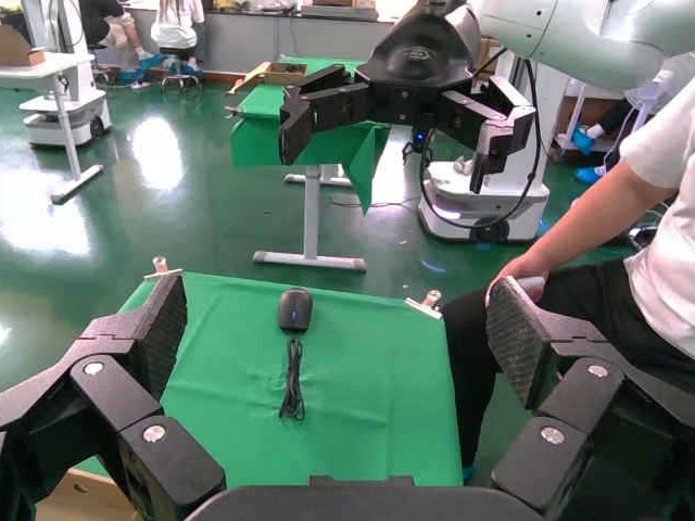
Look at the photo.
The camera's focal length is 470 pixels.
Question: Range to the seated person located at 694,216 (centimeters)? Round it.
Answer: 58 cm

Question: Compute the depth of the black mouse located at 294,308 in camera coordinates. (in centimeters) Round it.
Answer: 83 cm

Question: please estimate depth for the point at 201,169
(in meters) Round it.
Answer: 3.02 m

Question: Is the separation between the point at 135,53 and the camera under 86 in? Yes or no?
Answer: no

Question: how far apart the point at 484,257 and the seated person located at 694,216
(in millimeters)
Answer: 1772 mm

